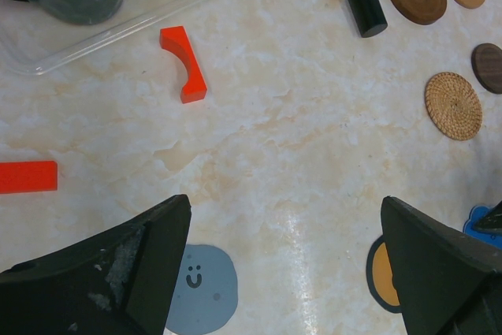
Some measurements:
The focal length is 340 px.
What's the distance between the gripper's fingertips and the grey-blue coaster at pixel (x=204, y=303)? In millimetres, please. 225
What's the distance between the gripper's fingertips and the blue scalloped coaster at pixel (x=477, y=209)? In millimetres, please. 432
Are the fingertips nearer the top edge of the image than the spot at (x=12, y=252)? yes
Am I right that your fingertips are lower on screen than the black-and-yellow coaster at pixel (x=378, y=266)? no
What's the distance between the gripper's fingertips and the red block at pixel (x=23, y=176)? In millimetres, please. 263
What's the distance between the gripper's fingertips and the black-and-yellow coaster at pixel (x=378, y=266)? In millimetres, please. 296
